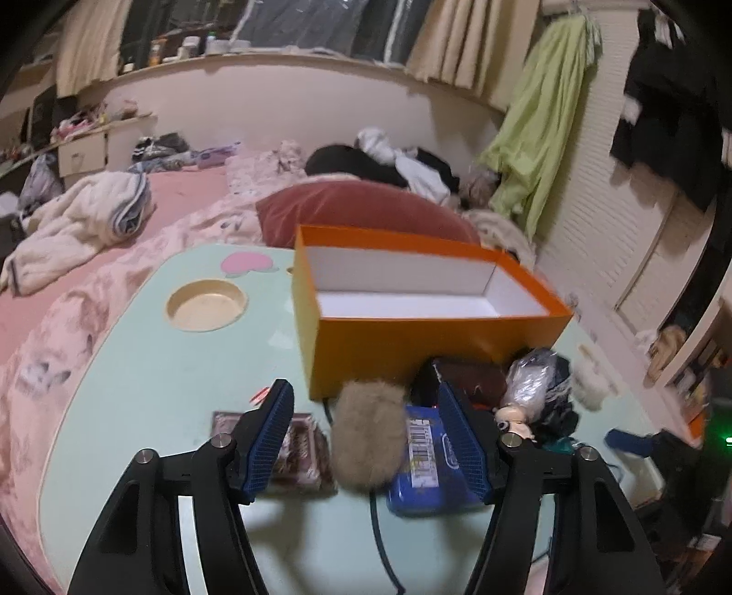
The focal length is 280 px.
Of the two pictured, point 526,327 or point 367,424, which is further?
point 526,327

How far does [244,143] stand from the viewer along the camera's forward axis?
3.585 feet

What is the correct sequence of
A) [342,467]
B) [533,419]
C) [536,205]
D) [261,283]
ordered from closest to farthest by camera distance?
[342,467], [533,419], [261,283], [536,205]

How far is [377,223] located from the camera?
354 mm

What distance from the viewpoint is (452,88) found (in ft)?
3.26

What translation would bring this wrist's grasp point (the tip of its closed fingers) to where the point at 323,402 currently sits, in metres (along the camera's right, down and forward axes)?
(-0.026, 0.021, 0.039)

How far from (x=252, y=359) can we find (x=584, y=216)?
1.08 metres

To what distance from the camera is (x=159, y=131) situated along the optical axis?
0.92 metres

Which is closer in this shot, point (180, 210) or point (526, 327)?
point (526, 327)

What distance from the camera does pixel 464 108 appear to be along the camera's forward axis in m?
1.06

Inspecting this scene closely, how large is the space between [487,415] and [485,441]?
13 mm

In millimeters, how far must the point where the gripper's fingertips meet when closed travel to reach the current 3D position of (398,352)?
33

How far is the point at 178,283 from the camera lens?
9.11 inches

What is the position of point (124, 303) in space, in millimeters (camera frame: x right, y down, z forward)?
(-367, -13, 312)

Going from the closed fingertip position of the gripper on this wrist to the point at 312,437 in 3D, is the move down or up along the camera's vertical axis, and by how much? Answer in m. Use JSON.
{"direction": "down", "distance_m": 0.026}

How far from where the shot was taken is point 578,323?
350mm

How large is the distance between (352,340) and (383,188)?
318mm

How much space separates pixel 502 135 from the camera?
854 millimetres

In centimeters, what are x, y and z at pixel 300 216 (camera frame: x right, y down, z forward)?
(-8.6, -12.4, 34.8)

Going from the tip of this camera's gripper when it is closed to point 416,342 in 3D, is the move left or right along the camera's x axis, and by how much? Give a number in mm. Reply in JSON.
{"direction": "right", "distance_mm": 28}

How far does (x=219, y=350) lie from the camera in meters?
0.18

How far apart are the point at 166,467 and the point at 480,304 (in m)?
0.32

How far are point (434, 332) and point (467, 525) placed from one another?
0.374 feet

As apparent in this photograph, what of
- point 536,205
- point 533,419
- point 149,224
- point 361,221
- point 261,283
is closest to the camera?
point 533,419

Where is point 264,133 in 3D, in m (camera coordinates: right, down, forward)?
(-0.479, -0.840, 1.080)

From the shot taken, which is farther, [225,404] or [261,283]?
[261,283]

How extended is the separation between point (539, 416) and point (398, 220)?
29.3 cm
